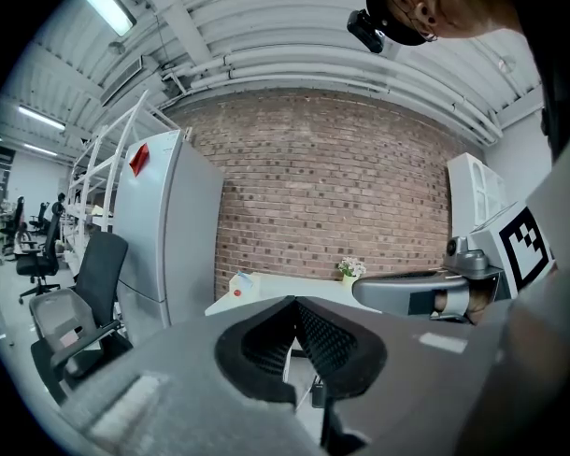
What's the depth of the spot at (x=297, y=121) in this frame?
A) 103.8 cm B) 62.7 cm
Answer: A) 103.8 cm
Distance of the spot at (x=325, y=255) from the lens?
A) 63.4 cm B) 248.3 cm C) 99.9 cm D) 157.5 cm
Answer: C) 99.9 cm
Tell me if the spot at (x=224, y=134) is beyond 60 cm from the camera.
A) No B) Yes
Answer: B) Yes
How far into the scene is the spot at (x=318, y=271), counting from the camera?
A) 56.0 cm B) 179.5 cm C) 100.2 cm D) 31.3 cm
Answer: C) 100.2 cm
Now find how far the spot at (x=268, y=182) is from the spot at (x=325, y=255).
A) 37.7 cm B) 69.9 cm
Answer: B) 69.9 cm
